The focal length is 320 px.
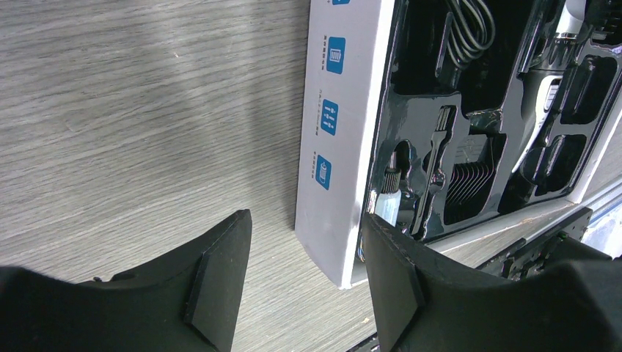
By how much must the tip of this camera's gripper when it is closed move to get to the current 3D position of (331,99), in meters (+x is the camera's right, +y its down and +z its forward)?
(0.013, -0.056, 0.006)

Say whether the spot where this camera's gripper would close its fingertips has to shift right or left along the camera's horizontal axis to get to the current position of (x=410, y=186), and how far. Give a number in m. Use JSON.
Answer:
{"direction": "right", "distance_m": 0.059}

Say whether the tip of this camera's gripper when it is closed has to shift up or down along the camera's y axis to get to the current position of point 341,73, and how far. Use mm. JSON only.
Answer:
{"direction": "up", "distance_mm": 66}

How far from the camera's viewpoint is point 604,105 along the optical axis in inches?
10.33

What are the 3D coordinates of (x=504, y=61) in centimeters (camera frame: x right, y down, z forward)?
(11.3, -6.7, 18.4)

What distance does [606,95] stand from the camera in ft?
0.82

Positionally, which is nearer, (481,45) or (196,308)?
(196,308)

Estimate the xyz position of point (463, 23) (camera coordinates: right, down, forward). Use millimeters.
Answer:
(82, -83, 170)

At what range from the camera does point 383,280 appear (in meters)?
0.10

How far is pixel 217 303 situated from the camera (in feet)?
0.31

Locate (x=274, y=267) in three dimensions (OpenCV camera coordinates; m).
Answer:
(-0.026, 0.064, 0.223)

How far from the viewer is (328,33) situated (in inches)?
5.91

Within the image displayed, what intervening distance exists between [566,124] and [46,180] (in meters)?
0.33

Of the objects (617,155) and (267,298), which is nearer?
(267,298)

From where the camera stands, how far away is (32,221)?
0.465 feet

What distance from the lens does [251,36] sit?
0.15 m

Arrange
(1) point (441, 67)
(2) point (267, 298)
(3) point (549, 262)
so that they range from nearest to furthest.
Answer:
(1) point (441, 67) < (2) point (267, 298) < (3) point (549, 262)

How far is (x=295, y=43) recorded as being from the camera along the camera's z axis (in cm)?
16.7

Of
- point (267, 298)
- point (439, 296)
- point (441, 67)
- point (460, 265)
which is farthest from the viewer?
point (267, 298)

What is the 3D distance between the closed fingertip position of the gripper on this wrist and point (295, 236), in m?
0.08

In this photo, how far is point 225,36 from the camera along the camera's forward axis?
149mm

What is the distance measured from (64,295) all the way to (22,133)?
126 millimetres

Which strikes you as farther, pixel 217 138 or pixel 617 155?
pixel 617 155

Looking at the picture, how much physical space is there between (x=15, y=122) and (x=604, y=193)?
2.289ft

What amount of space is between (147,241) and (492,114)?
21.7 cm

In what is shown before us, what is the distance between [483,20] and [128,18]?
6.95 inches

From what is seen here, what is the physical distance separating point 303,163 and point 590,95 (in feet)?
0.76
